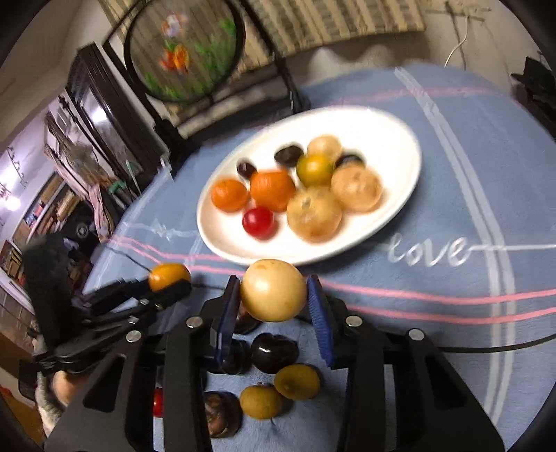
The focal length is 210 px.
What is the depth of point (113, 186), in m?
1.462
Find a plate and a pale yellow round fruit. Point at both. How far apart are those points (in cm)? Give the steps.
Plate: at (399, 138), depth ≈ 18.1 cm
Pale yellow round fruit: at (274, 291), depth ≈ 10.7 cm
Difference across the image ≈ 17.9 cm
Depth difference = 18.1 - 10.7 = 7.4 cm
Distance = sqrt(difference across the image^2 + depth difference^2) = sqrt(17.9^2 + 7.4^2) = 19.4 cm
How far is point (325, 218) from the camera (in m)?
0.157
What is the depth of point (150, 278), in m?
0.180
